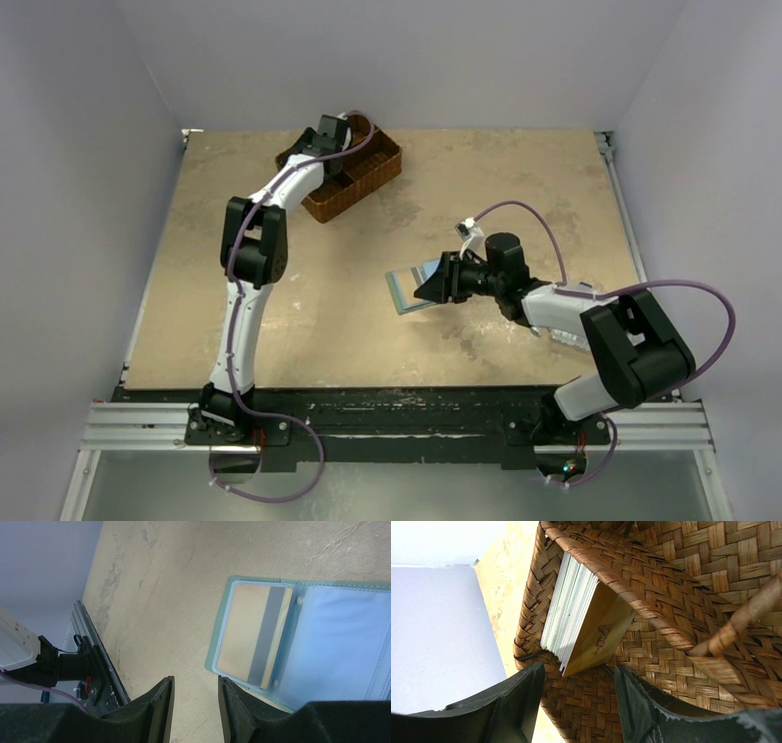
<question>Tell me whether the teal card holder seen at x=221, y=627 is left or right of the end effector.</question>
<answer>right</answer>
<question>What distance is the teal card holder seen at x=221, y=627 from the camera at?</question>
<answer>0.207 m</answer>
